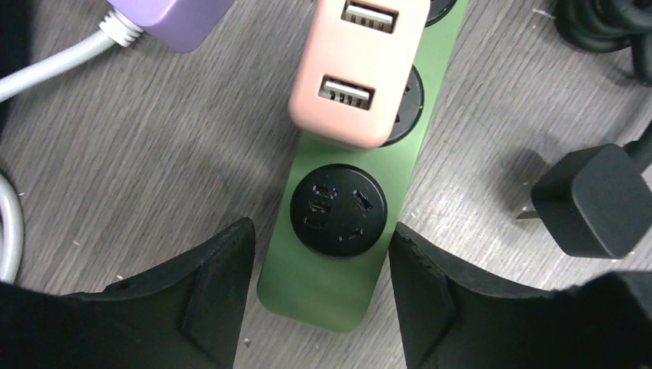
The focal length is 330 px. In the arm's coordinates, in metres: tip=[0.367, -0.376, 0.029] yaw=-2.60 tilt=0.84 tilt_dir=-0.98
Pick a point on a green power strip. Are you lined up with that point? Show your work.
Green power strip: pixel (330, 300)
Spot straight below the gripper: (320, 226)
Offset right in the image ≈ 0.006 m
Offset up in the image ≈ -0.026 m
Image right, in the arm's axes = (cos(yaw), sin(yaw)) = (cos(-2.60), sin(-2.60)) = (-0.857, -0.516)
Image up, in the arm's axes = (-sin(yaw), cos(yaw)) = (0.516, -0.857)
Move = offset right × image right + offset up × image up = 0.006 × (-0.857, -0.516) + (-0.026) × (0.516, -0.857) = (-0.019, 0.019) m
Target = tip + move = (0.367, -0.376) + (-0.019, 0.019) = (0.348, -0.357) m
Distance to move = √((-0.019)² + 0.019²) = 0.027 m
Lined up (within 0.02 m)? 0.027 ≥ 0.02, so no
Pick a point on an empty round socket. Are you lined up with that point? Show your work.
Empty round socket: pixel (338, 209)
Spot straight below the gripper: (320, 226)
Offset right in the image ≈ 0.009 m
Offset up in the image ≈ 0.011 m
Image right, in the arm's axes = (cos(yaw), sin(yaw)) = (cos(-2.60), sin(-2.60)) = (-0.857, -0.516)
Image up, in the arm's axes = (-sin(yaw), cos(yaw)) = (0.516, -0.857)
Move = offset right × image right + offset up × image up = 0.009 × (-0.857, -0.516) + 0.011 × (0.516, -0.857) = (-0.002, -0.014) m
Target = tip + move = (0.367, -0.376) + (-0.002, -0.014) = (0.365, -0.390) m
Distance to move = √((-0.002)² + (-0.014)²) = 0.014 m
Lined up (within 0.02 m)? 0.014 < 0.02, so yes
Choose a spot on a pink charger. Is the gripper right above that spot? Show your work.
Pink charger: pixel (361, 69)
Spot straight below the gripper: (320, 226)
Offset right in the image ≈ 0.015 m
Offset up in the image ≈ 0.047 m
Image right, in the arm's axes = (cos(yaw), sin(yaw)) = (cos(-2.60), sin(-2.60)) = (-0.857, -0.516)
Image up, in the arm's axes = (-sin(yaw), cos(yaw)) = (0.516, -0.857)
Move = offset right × image right + offset up × image up = 0.015 × (-0.857, -0.516) + 0.047 × (0.516, -0.857) = (0.011, -0.048) m
Target = tip + move = (0.367, -0.376) + (0.011, -0.048) = (0.378, -0.424) m
Distance to move = √(0.011² + (-0.048)²) = 0.049 m
Lined up (within 0.02 m)? 0.049 ≥ 0.02, so no
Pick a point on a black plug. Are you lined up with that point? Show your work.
Black plug: pixel (592, 200)
Spot straight below the gripper: (320, 226)
Offset right in the image ≈ 0.095 m
Offset up in the image ≈ 0.014 m
Image right, in the arm's axes = (cos(yaw), sin(yaw)) = (cos(-2.60), sin(-2.60)) = (-0.857, -0.516)
Image up, in the arm's axes = (-sin(yaw), cos(yaw)) = (0.516, -0.857)
Move = offset right × image right + offset up × image up = 0.095 × (-0.857, -0.516) + 0.014 × (0.516, -0.857) = (-0.074, -0.061) m
Target = tip + move = (0.367, -0.376) + (-0.074, -0.061) = (0.293, -0.437) m
Distance to move = √((-0.074)² + (-0.061)²) = 0.096 m
Lined up (within 0.02 m)? 0.096 ≥ 0.02, so no
